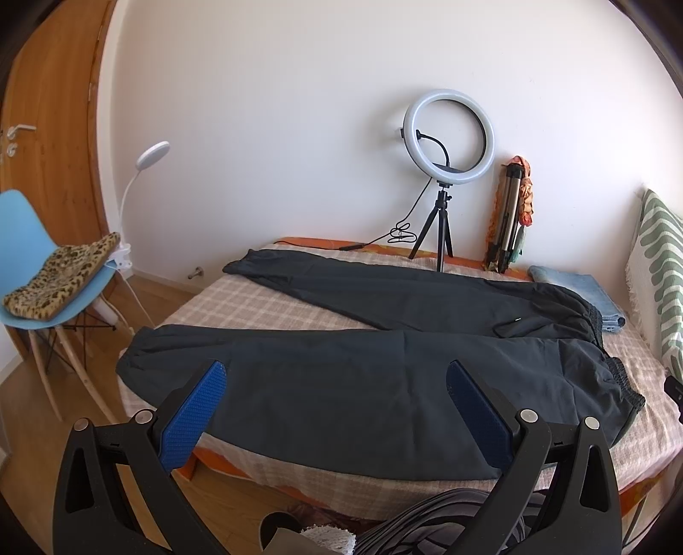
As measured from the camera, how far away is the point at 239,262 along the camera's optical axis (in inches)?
24.48

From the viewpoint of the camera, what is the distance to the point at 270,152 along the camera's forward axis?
29.15 inches

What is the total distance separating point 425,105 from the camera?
19.83 inches

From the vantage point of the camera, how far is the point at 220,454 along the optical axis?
0.256 metres

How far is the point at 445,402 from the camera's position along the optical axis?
0.283 meters

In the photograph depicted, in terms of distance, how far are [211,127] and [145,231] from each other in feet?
2.424

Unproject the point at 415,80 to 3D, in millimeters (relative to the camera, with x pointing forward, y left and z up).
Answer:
(519, -202, 535)

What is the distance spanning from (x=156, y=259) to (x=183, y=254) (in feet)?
0.919

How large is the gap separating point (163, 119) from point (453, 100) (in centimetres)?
110.2

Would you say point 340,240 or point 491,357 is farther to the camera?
point 340,240

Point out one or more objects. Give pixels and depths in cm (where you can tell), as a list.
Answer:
- blue chair (20, 238)
- checked bed cover (265, 303): 49.2 cm

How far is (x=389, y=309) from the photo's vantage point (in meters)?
0.463

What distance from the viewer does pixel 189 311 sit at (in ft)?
1.547

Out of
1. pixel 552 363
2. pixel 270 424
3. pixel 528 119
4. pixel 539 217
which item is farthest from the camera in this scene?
pixel 539 217

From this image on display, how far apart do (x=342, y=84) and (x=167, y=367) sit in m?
0.775

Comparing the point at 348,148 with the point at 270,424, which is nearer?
the point at 270,424

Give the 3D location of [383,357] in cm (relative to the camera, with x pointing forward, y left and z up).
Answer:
(35.0, -6.2, -10.2)

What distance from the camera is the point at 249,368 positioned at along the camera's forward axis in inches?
13.14
